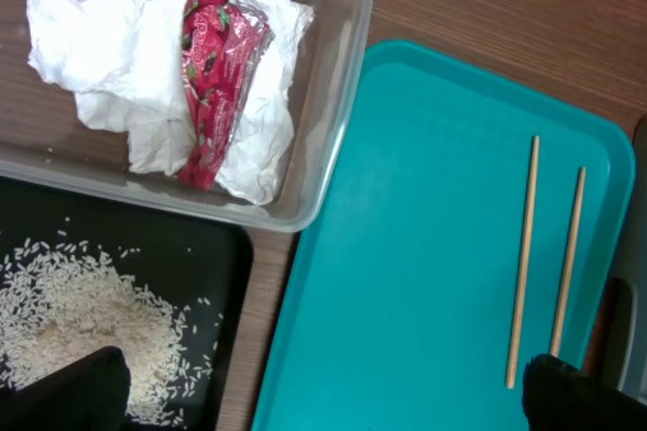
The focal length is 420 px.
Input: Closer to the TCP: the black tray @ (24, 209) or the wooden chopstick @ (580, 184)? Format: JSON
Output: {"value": "black tray"}
